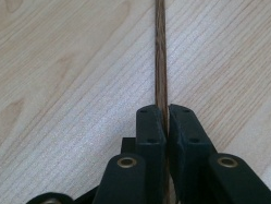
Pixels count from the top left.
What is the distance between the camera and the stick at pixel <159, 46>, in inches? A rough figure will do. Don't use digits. five inches
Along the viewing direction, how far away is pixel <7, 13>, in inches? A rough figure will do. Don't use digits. six inches
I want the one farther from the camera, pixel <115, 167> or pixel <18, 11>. pixel <18, 11>
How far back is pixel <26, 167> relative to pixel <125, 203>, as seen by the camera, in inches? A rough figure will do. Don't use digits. two inches
